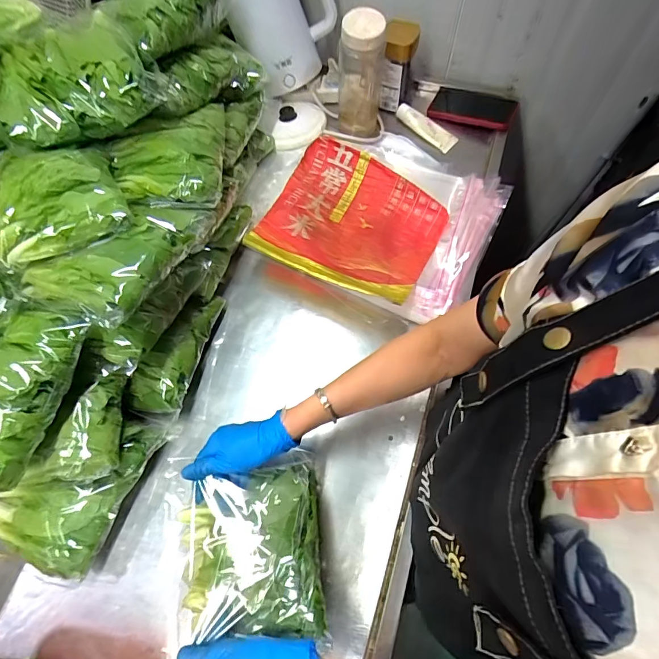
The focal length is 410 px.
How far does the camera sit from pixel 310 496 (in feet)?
1.644

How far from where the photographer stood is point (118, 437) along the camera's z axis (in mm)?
531

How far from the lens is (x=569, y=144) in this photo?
961 millimetres

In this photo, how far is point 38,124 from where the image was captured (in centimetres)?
50.2

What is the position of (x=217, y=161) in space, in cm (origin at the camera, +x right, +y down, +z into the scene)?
(-16.6, -24.9, 61.0)

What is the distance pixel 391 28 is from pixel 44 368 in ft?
2.573

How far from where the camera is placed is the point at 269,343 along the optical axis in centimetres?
65.9

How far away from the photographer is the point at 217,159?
2.010 feet

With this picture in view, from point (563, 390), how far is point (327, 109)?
2.814 ft

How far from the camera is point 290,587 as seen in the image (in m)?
0.435

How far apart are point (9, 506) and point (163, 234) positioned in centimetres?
39.9

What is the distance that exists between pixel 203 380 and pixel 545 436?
521mm

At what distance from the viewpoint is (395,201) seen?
0.720 m

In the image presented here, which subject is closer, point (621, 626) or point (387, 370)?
point (621, 626)

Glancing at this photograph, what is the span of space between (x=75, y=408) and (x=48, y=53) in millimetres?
449

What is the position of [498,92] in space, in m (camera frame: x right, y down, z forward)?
(0.355, -0.497, 0.865)

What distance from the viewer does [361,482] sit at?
0.561 metres

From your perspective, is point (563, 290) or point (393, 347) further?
point (393, 347)

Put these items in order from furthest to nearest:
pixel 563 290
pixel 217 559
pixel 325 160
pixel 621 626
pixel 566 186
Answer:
pixel 566 186, pixel 325 160, pixel 217 559, pixel 563 290, pixel 621 626

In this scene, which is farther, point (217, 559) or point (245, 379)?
point (245, 379)

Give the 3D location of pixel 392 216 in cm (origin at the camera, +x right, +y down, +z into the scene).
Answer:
(11.0, -19.8, 71.8)

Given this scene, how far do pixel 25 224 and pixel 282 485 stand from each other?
43.6cm

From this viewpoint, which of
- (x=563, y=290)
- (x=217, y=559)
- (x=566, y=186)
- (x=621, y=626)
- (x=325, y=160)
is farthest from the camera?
(x=566, y=186)
